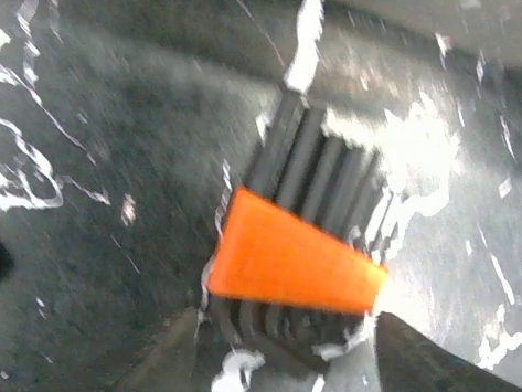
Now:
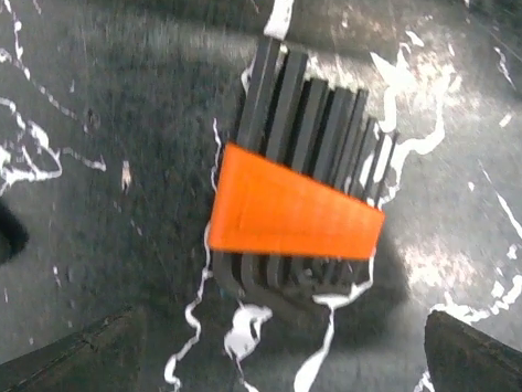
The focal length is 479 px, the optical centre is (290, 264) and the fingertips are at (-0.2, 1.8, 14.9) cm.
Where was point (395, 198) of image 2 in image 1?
[398, 256]
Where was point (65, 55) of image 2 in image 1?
[81, 85]
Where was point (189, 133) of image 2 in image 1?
[199, 173]
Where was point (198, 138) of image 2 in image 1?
[207, 180]
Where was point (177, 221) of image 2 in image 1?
[177, 261]
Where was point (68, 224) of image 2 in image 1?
[61, 256]
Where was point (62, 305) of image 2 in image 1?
[43, 340]
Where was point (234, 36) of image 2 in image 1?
[255, 85]
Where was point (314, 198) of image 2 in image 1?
[322, 251]
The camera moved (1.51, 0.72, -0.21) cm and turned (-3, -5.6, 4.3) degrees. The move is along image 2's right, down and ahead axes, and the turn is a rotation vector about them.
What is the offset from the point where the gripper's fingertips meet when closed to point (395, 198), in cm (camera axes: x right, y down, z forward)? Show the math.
Match in image 1: (398, 256)
Lens distortion: small
Without the rotation = (398, 256) rotated by (3, 5.6, -4.3) degrees = (447, 220)
Disparity in x = 447 - 395 = 52 px
Pixels from centre = 447 - 290 = 157 px
Depth = (focal length × move right - pixels from centre × move ahead) / disparity = (479 × 1.51 - 157 × (-0.21)) / 52 = (723.29 - (-32.97)) / 52 = 756.26 / 52 = 14.5 cm
Right of the camera = (x - centre x) × depth / focal length = (395 - 290) × 14.5 / 479 = 3.2 cm
Down from the camera = (y - centre y) × depth / focal length = (198 - 264) × 14.5 / 479 = -2.0 cm
From the fingertips = (right, down, depth) - fingertips = (3.2, -2.0, 14.5) - (-0.2, 1.8, 14.9) = (3.4, -3.8, -0.4) cm
Between the fingers? no
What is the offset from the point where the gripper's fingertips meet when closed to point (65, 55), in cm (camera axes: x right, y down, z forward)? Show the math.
Match in image 1: (81, 85)
Lens distortion: small
Without the rotation = (81, 85) rotated by (3, 5.6, -4.3) degrees = (118, 78)
Disparity in x = 118 - 65 = 53 px
Pixels from centre = 118 - 290 = -172 px
Depth = (focal length × move right - pixels from centre × move ahead) / disparity = (479 × 1.51 - (-172) × (-0.21)) / 53 = (723.29 - 36.12) / 53 = 687.17 / 53 = 13.0 cm
Right of the camera = (x - centre x) × depth / focal length = (65 - 290) × 13.0 / 479 = -6.1 cm
Down from the camera = (y - centre y) × depth / focal length = (55 - 264) × 13.0 / 479 = -5.7 cm
From the fingertips = (right, down, depth) - fingertips = (-6.1, -5.7, 13.0) - (-0.2, 1.8, 14.9) = (-5.9, -7.5, -1.9) cm
Between the fingers? no
